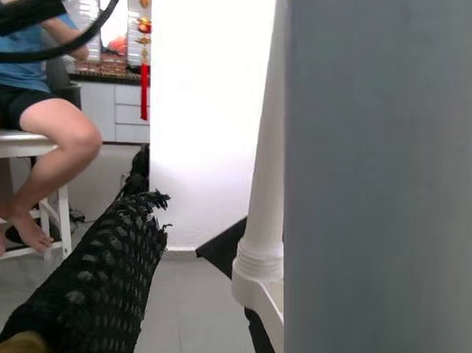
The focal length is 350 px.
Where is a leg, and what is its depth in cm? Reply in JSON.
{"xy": [54, 118], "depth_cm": 108.8}
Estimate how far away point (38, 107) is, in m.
1.105
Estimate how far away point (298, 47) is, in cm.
4.7
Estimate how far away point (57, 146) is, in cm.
111.1
